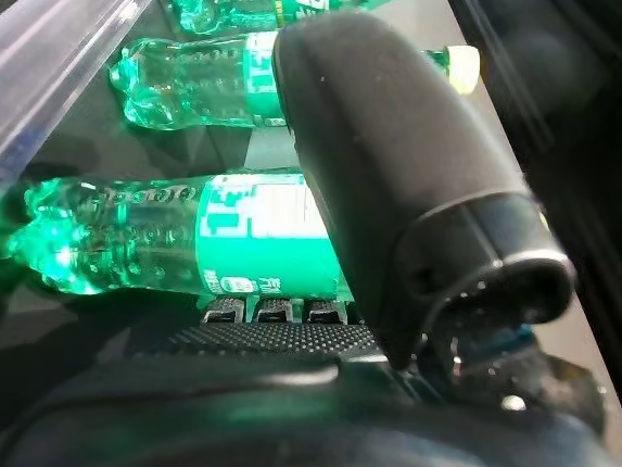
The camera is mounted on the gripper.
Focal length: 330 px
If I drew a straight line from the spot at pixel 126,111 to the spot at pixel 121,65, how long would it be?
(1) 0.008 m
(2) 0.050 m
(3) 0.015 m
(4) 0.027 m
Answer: 4
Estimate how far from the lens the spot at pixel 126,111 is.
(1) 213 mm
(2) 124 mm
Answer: 1
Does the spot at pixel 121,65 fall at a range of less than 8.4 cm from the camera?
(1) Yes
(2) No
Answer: 2
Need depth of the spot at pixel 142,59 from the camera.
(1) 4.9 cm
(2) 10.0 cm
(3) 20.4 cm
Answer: 3
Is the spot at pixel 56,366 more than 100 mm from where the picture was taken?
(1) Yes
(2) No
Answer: 1
